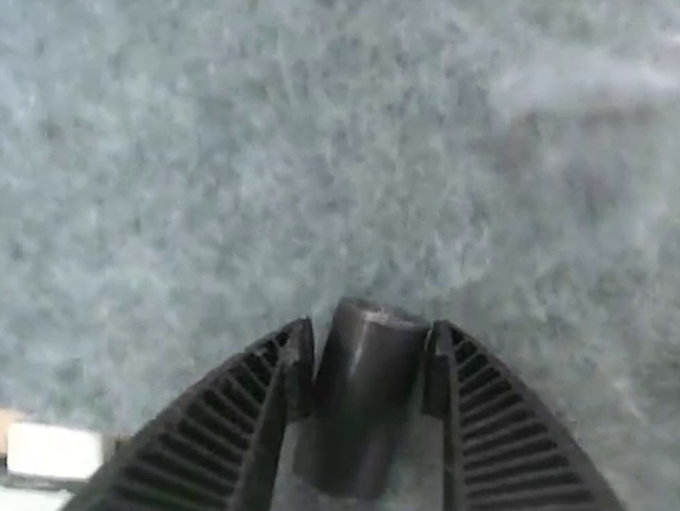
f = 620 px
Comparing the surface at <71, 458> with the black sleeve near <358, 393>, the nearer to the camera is the black sleeve near <358, 393>.
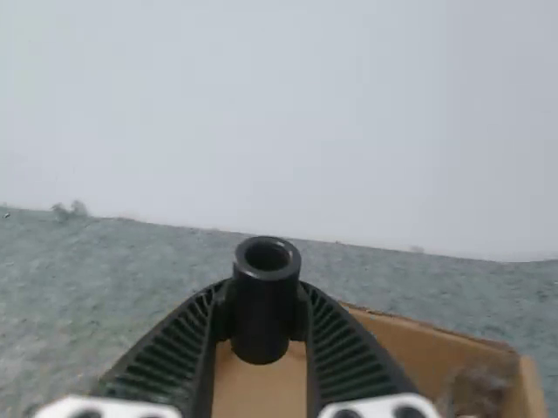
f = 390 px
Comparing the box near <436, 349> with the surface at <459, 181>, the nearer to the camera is the box near <436, 349>.
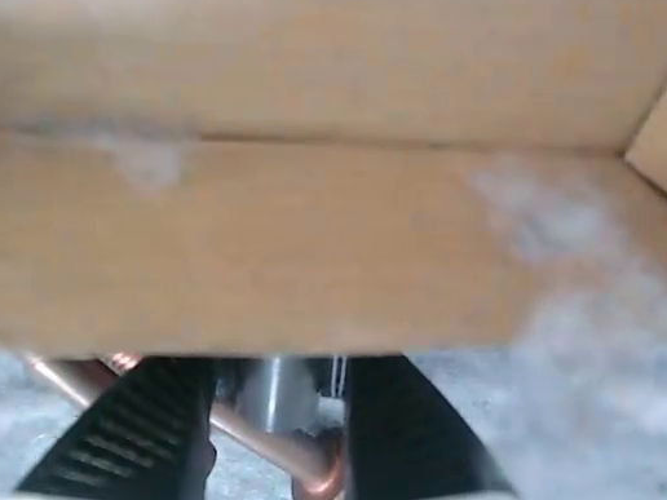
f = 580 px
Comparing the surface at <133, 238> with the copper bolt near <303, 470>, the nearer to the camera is the surface at <133, 238>.
